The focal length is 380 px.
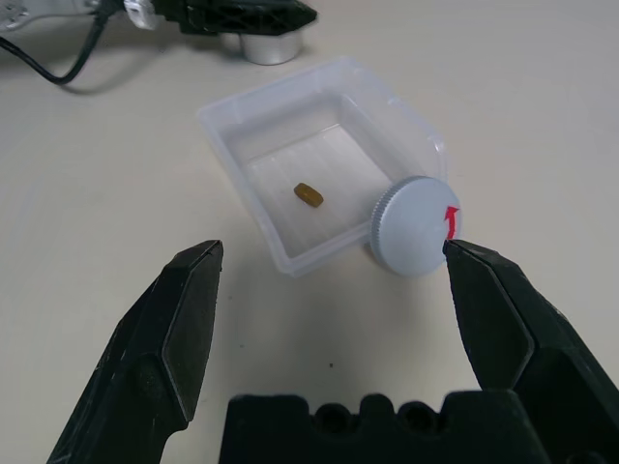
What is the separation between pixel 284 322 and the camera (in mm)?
198

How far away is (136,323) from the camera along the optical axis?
8.0 cm

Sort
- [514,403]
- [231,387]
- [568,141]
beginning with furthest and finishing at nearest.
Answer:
[568,141], [231,387], [514,403]

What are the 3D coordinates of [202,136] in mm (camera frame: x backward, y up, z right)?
(-281, 70, -72)

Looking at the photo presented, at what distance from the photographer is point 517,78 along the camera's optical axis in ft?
0.963

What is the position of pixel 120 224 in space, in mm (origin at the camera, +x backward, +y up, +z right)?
(-240, 5, -113)

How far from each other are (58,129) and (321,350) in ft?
0.869

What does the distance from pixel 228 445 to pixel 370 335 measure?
144 mm

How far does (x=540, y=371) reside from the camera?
7.8 cm

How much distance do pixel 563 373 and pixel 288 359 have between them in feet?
0.432

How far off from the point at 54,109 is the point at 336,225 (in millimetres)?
257

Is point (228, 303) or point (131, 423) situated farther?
point (228, 303)

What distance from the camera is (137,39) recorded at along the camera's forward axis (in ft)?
1.202

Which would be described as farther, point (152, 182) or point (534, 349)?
point (152, 182)

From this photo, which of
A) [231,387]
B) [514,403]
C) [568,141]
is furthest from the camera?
[568,141]

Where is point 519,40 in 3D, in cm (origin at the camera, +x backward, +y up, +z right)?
(-32.3, 16.5, 18.8)

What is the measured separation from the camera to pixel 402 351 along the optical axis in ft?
0.609

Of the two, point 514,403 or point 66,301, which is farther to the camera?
point 66,301

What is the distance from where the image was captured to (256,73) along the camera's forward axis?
0.322 meters

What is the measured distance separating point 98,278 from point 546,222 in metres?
0.262

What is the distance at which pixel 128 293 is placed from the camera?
0.212m

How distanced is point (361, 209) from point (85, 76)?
0.279 m

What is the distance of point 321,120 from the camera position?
27.2 centimetres
